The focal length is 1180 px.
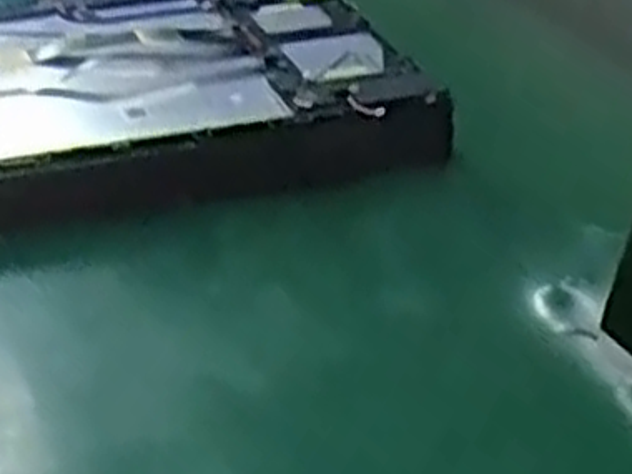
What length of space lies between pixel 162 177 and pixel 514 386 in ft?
0.468

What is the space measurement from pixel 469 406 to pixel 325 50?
0.192 m

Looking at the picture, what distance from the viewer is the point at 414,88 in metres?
0.470

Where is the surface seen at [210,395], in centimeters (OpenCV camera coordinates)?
(-3.3, 4.9, 36.4)

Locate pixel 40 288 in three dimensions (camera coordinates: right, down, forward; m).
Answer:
(-0.094, 0.018, 0.397)

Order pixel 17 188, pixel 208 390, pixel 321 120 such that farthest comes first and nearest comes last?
1. pixel 321 120
2. pixel 17 188
3. pixel 208 390

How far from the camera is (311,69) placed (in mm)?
485

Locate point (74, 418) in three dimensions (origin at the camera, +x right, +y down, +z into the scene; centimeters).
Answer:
(-7.1, 5.3, 33.9)

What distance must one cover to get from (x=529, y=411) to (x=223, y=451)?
0.306 feet

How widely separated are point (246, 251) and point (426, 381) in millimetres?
81

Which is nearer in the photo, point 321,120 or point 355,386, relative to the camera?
point 355,386

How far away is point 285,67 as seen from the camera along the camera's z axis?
0.487 meters

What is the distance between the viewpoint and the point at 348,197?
443 millimetres

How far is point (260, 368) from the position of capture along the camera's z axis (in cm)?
37.8

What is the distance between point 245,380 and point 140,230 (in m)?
0.074

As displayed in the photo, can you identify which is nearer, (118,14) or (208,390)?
(208,390)

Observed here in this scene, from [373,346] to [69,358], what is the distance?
0.098 meters

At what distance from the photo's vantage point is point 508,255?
418 mm

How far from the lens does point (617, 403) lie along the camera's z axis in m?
0.362

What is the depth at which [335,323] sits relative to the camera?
0.393m

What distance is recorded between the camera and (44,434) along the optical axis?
12.96 inches

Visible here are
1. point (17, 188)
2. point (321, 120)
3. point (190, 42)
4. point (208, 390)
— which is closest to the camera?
point (208, 390)
